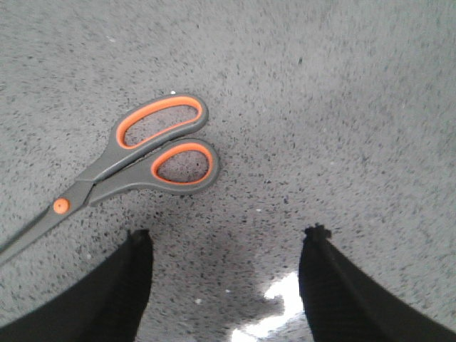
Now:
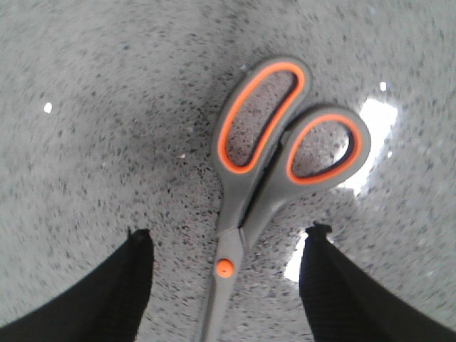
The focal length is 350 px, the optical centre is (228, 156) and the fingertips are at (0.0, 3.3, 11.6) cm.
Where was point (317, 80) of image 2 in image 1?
[210, 127]
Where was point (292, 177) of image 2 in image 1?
[154, 171]
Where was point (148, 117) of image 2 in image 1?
[93, 84]
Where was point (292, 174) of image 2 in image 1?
[155, 170]
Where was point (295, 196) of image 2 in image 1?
[147, 183]
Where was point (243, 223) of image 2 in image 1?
[98, 183]
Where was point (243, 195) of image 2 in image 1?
[113, 162]
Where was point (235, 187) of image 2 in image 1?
[112, 154]
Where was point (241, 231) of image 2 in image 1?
[93, 189]
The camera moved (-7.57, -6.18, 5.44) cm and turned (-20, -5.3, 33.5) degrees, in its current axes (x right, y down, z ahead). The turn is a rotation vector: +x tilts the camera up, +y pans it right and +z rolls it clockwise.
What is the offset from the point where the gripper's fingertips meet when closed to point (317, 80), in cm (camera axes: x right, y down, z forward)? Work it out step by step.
Same point in image 1: (210, 127)
Lens distortion: small
Corrected for the turn = (210, 127) rotated by (20, 5.3, -33.5) degrees = (189, 10)
Parallax in x = 189 − 317 = -128 px
Pixels from centre = 189 − 228 = -39 px
Depth = (focal length × move right − pixels from centre × move ahead) / parallax = (350 × (-7.57) − (-39) × 5.44) / (-128) = (-2649.5 − (-212.16)) / (-128) = -2437.34 / (-128) = 19.0 cm
Right of the camera = (x − centre x) × depth / focal length = (317 − 228) × 19.0 / 350 = 4.8 cm
Down from the camera = (y − centre y) × depth / focal length = (80 − 156) × 19.0 / 350 = -4.1 cm
From the fingertips = (right, down, depth) − fingertips = (4.8, -4.1, 19.0) − (0.0, 3.3, 11.6) = (4.8, -7.4, 7.4) cm
Is that point where the fingertips would close? no
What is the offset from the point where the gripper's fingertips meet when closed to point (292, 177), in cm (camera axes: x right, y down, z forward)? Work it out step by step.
Same point in image 1: (154, 171)
Lens distortion: small
Corrected for the turn = (154, 171) rotated by (20, 5.3, -33.5) degrees = (170, 84)
Parallax in x = 170 − 292 = -122 px
Pixels from centre = 170 − 228 = -58 px
Depth = (focal length × move right − pixels from centre × move ahead) / parallax = (350 × (-7.57) − (-58) × 5.44) / (-122) = (-2649.5 − (-315.52)) / (-122) = -2333.98 / (-122) = 19.1 cm
Right of the camera = (x − centre x) × depth / focal length = (292 − 228) × 19.1 / 350 = 3.5 cm
Down from the camera = (y − centre y) × depth / focal length = (177 − 156) × 19.1 / 350 = 1.1 cm
From the fingertips = (right, down, depth) − fingertips = (3.5, 1.1, 19.1) − (0.0, 3.3, 11.6) = (3.5, -2.2, 7.5) cm
Is that point where the fingertips would close? no
